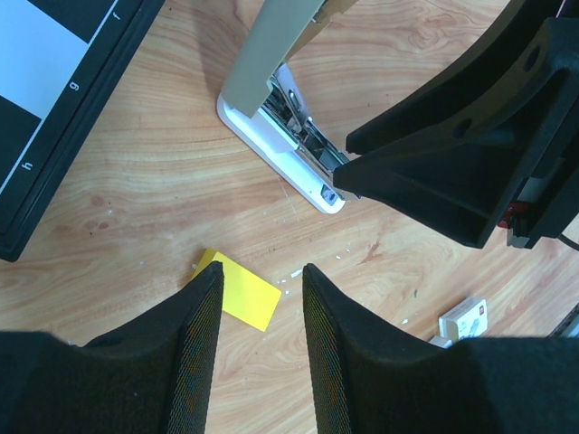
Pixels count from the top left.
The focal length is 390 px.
Need the farther of the spot at pixel (511, 175) and the spot at pixel (386, 182) from the camera. Reply in plain English.
=> the spot at pixel (386, 182)
Depth estimate for the yellow block at pixel (244, 297), please. Reply in plain English.
=> About 20.6 centimetres from the camera.
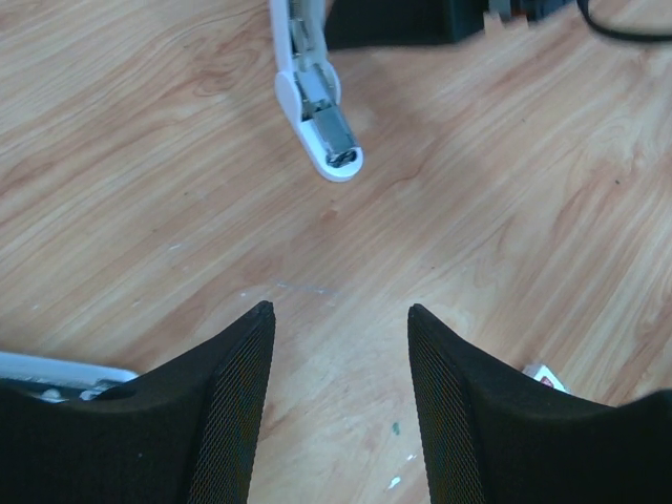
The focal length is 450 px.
Need the farther of the spot at pixel (229, 455) and the spot at pixel (357, 464) from the camera. Reply in plain English.
=> the spot at pixel (357, 464)
Depth estimate for the stapler at pixel (321, 121), please. Reply in plain English.
=> About 24.7 centimetres from the camera.
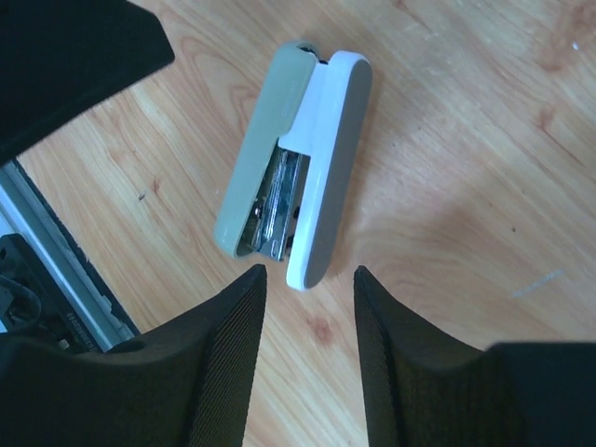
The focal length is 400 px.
Need the farther of the spot at pixel (549, 212) and the spot at pixel (358, 33) from the camera. Reply in plain English.
=> the spot at pixel (358, 33)
Depth estimate for the stapler at pixel (297, 199), please. Reply in plain English.
=> About 18.0 centimetres from the camera.
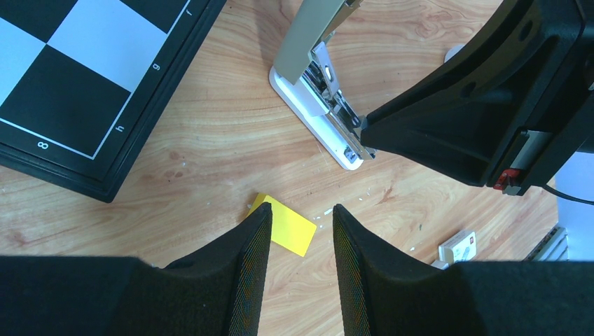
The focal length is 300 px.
Need the farther of the flat yellow block at pixel (284, 225) and the spot at pixel (54, 142) from the camera. Reply in plain English.
=> the flat yellow block at pixel (284, 225)
Depth estimate for the spot at pixel (406, 136), please. Reply in plain English.
=> About 18.6 centimetres from the camera.
